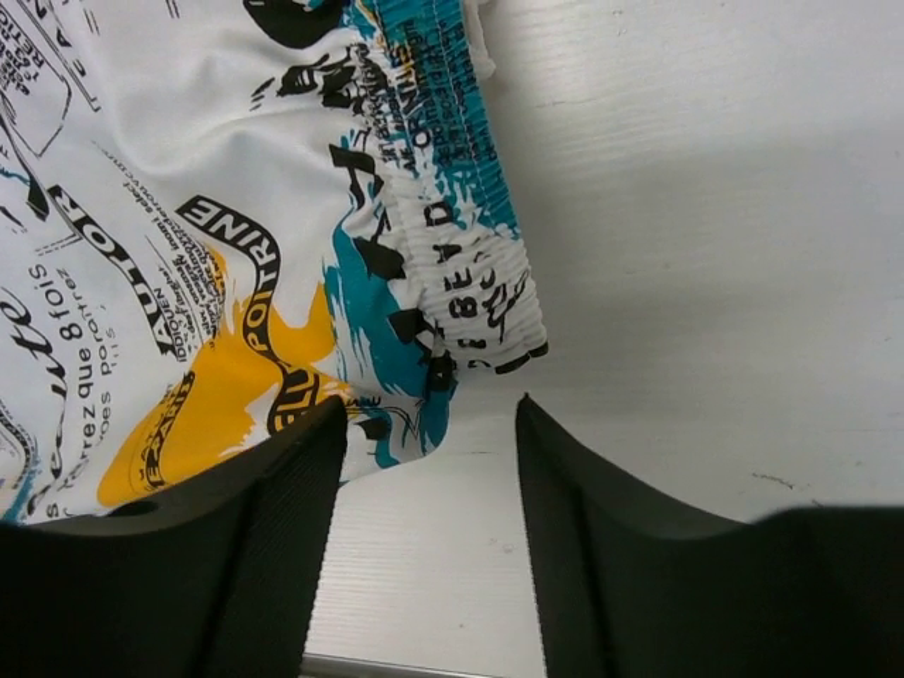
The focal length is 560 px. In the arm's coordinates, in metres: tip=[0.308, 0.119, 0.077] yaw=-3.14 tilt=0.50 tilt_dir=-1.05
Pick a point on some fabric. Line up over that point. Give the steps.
Fabric: pixel (259, 225)
Where the gripper would land: (431, 404)
Gap right in the image ≈ -0.055 m
Gap up in the image ≈ 0.042 m
Image right, in the arm's axes = (cos(yaw), sin(yaw)) = (cos(-3.14), sin(-3.14)) = (-1.000, -0.002)
Image up, in the arm's axes = (-sin(yaw), cos(yaw)) = (0.002, -1.000)
Move = gap right × image right + gap up × image up = -0.055 × (-1.000, -0.002) + 0.042 × (0.002, -1.000) = (0.055, -0.042) m
New position = tip + move = (0.308, 0.119) + (0.055, -0.042) = (0.363, 0.077) m
Length of the move = √(0.055² + (-0.042)²) = 0.069 m
Lined up before the move (within 0.02 m)? 0.069 ≥ 0.02, so no
